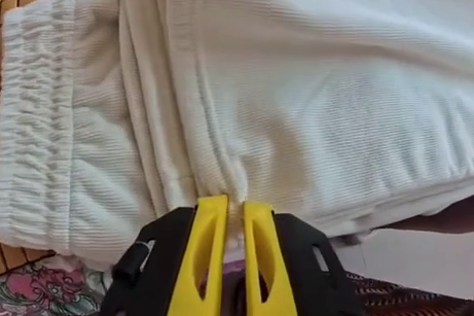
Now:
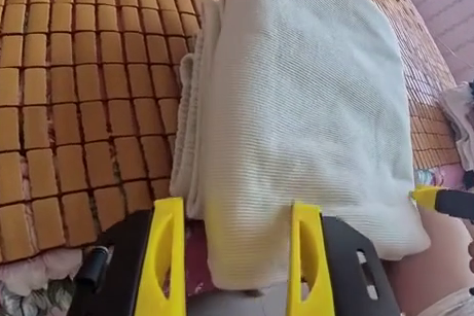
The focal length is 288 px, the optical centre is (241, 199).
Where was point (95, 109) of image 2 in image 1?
hidden
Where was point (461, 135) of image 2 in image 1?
out of view
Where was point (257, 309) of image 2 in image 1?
[358, 258]
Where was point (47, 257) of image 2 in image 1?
hidden
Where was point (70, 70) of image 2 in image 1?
hidden
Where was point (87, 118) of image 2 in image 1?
hidden
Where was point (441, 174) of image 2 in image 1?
out of view
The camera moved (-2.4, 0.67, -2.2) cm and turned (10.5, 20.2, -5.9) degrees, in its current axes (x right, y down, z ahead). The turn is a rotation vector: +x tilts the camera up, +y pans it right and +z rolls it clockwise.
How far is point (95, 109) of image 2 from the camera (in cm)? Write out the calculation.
Same point in image 1: hidden, so can't triangulate
Depth ≈ 24.1 cm
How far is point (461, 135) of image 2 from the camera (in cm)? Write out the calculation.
Same point in image 1: out of view, so can't triangulate
Depth ≈ 74.5 cm
